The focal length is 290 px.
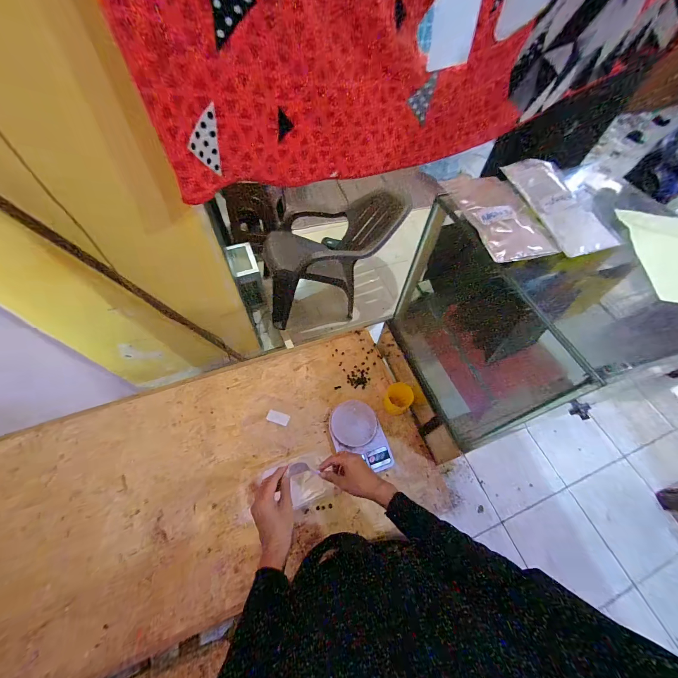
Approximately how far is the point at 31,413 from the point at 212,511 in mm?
809

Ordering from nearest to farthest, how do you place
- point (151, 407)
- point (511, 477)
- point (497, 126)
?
1. point (151, 407)
2. point (497, 126)
3. point (511, 477)

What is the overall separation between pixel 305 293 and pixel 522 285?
5.024 feet

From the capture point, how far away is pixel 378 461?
2.469ft

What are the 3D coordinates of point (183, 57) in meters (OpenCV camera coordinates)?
(-0.308, -0.558, 0.566)

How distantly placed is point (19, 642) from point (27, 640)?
0.01 meters

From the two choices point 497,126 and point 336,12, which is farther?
point 497,126

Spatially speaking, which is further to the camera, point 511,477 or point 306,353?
point 511,477

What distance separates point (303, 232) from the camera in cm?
237.6

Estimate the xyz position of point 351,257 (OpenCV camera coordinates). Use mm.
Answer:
(66, -442, 1557)

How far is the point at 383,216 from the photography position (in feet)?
5.31

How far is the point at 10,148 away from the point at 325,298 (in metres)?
1.53

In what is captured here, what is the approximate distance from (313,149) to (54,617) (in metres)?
1.29

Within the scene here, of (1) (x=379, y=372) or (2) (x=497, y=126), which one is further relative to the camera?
(2) (x=497, y=126)

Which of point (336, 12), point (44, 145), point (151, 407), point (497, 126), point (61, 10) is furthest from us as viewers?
point (497, 126)

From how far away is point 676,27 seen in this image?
3.359 ft

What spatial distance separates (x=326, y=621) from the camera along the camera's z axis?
42.1cm

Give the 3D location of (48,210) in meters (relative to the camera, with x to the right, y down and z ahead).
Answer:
(-0.691, -0.305, 0.681)

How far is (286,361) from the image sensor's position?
2.970ft

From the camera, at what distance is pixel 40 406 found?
3.304ft

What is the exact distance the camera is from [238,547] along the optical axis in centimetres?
67.4

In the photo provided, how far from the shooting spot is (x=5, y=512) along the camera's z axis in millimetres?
671

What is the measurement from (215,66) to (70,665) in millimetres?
1257
